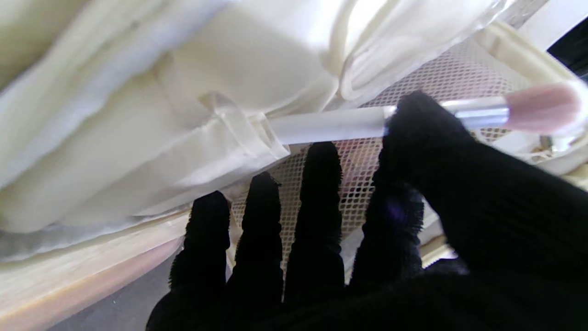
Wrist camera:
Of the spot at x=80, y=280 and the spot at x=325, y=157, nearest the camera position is the spot at x=325, y=157.
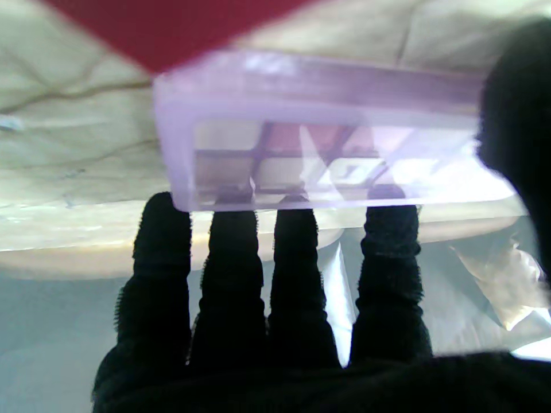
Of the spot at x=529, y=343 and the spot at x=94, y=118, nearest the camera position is the spot at x=94, y=118.
